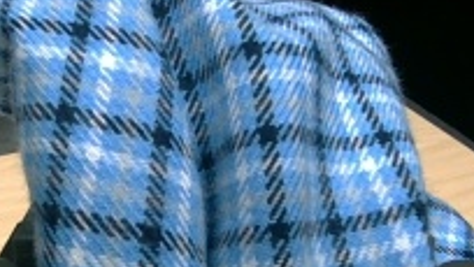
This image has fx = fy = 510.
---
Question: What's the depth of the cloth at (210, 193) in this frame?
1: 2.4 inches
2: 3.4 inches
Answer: 1

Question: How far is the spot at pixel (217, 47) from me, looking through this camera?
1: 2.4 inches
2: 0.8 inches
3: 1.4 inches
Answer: 1

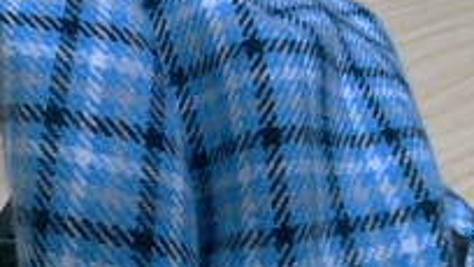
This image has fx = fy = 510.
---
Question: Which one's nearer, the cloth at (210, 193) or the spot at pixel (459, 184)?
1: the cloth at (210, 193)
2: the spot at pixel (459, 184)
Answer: 1

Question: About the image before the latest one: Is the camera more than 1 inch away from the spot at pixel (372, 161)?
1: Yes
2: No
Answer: 1

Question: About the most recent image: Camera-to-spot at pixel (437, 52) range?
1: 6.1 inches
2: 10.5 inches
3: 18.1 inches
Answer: 2

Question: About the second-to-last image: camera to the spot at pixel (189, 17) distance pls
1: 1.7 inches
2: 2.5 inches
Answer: 2

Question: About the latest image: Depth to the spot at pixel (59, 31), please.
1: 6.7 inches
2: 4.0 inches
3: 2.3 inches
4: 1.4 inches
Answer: 3

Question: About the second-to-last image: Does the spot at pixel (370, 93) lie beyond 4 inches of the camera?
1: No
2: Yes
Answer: 1

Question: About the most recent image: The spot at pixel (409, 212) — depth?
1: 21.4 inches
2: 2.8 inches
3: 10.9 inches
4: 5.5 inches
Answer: 2

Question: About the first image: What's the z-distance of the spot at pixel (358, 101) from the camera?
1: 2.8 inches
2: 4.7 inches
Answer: 1

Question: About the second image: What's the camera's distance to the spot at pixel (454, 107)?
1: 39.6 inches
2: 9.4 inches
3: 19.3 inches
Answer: 2

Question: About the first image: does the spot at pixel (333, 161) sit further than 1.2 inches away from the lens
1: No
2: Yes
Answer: 2

